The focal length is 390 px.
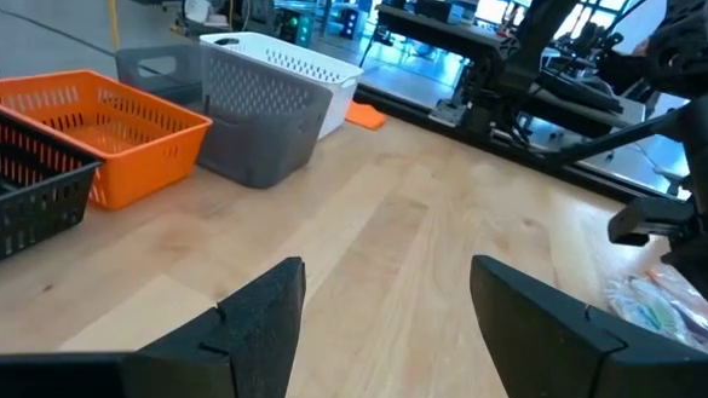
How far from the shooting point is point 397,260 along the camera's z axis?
34.2 cm

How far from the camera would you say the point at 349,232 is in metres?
0.36

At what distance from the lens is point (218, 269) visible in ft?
0.91

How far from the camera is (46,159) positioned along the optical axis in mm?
274

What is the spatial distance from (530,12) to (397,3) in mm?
695

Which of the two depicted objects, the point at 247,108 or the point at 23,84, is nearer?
the point at 23,84

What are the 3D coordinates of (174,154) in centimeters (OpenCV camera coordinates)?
(-15.0, -3.7, 32.4)

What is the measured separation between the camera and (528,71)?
2.057 feet

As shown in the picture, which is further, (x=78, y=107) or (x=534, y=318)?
(x=78, y=107)

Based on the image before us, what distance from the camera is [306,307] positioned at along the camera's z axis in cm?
26.8

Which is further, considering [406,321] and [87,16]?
[87,16]

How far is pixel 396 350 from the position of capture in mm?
256

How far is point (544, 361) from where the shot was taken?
0.240 feet

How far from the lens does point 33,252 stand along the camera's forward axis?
24.6 centimetres

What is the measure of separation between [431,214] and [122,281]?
0.981 feet

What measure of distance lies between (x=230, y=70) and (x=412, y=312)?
14.42 inches

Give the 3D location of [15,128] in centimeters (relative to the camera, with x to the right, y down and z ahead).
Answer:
(-24.2, -5.0, 27.3)

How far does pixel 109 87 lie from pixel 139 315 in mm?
251

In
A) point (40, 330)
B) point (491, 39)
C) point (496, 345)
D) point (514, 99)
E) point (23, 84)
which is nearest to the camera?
point (496, 345)

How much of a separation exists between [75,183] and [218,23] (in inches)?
192.25

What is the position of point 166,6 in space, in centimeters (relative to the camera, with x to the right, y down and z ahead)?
(-245.5, -251.5, 505.4)

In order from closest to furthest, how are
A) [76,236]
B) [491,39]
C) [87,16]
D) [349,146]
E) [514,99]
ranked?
[76,236]
[349,146]
[514,99]
[491,39]
[87,16]

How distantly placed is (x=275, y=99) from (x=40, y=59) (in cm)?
313.0
